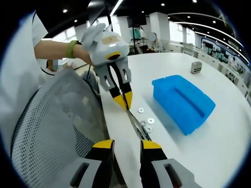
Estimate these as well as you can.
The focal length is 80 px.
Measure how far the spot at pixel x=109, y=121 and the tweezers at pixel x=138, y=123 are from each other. 7.2 cm
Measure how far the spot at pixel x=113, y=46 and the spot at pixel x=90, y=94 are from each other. 18.1 cm
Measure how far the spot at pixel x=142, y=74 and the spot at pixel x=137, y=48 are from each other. 212.5 cm
